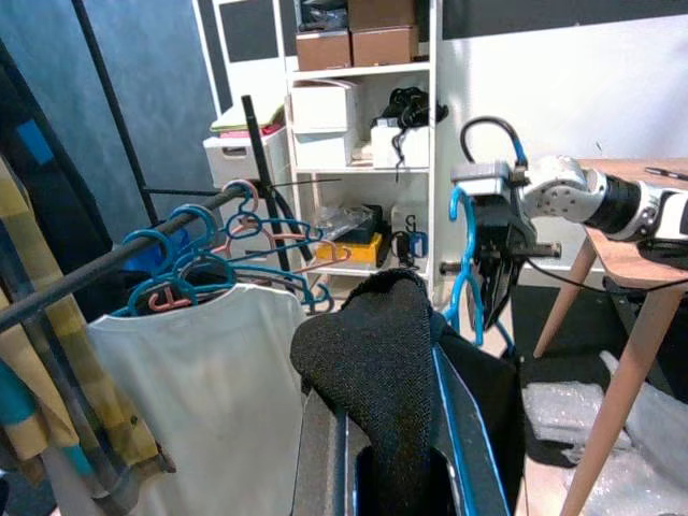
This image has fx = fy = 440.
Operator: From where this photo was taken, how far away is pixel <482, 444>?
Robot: 7.3 cm.
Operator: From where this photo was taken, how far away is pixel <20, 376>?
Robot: 38.8 cm.
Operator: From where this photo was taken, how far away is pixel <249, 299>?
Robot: 55.2 cm.
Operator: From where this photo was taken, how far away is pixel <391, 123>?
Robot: 160.7 cm.
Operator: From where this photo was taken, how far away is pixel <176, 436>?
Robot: 56.0 cm.
